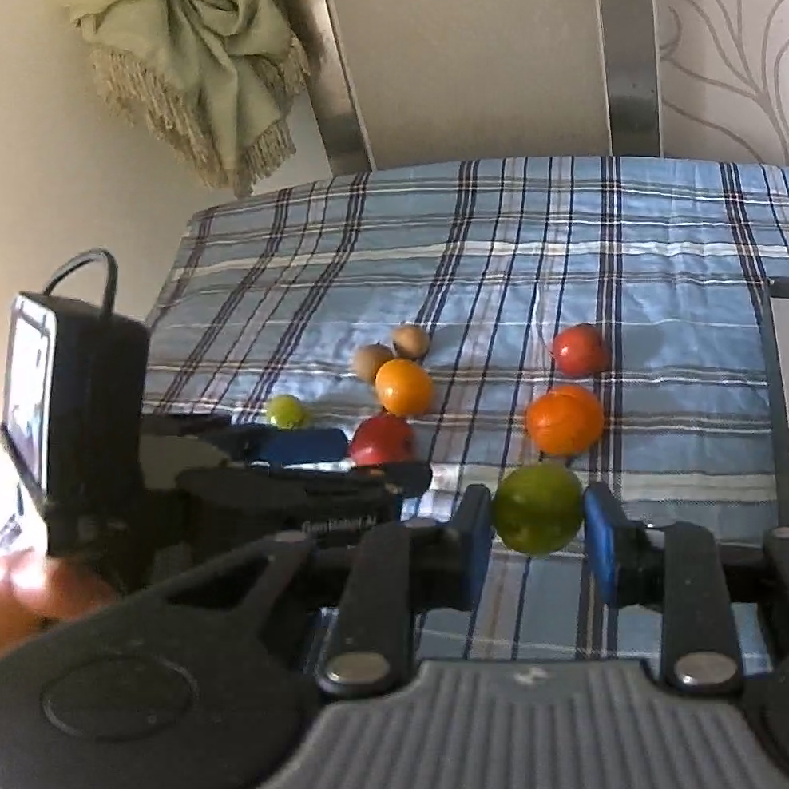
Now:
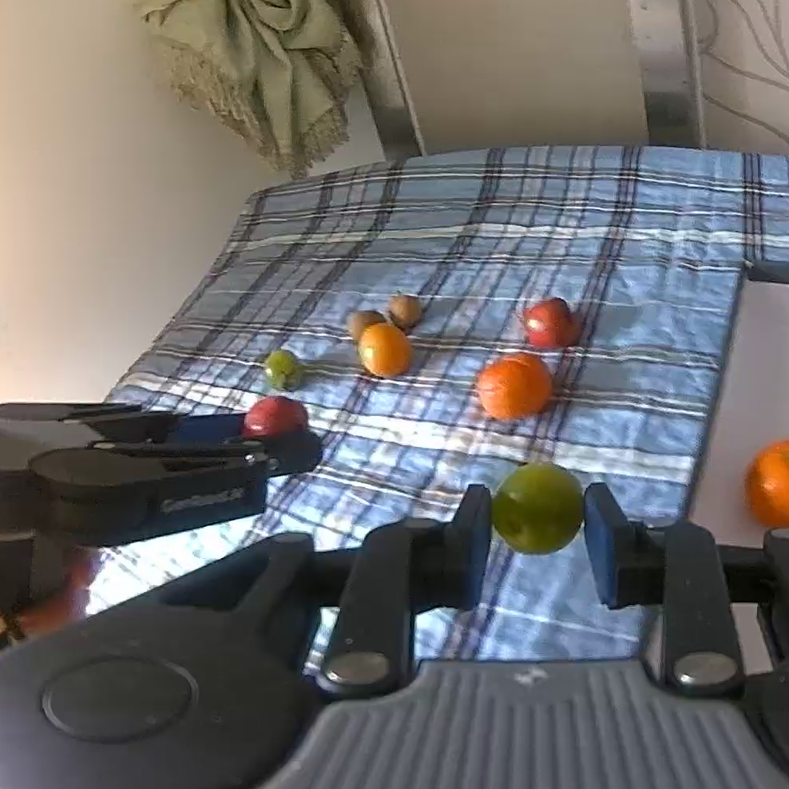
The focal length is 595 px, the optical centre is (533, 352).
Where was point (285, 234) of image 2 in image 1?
[239, 258]
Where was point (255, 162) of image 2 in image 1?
[188, 179]
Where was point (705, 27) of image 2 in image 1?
[667, 33]
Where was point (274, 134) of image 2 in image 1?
[218, 149]
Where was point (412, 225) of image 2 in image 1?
[386, 244]
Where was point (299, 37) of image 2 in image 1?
[245, 43]
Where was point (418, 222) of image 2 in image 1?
[392, 241]
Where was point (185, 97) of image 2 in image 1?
[123, 110]
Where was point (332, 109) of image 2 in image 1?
[279, 119]
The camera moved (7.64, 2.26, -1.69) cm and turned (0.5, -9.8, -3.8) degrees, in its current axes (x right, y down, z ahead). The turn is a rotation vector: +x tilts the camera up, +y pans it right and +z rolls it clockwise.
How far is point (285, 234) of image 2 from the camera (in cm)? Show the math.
Match in image 1: (239, 258)
Lens distortion: too large to triangulate
Depth: about 58.4 cm
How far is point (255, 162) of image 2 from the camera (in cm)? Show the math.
Match in image 1: (188, 179)
Lens distortion: too large to triangulate
Depth: about 67.4 cm
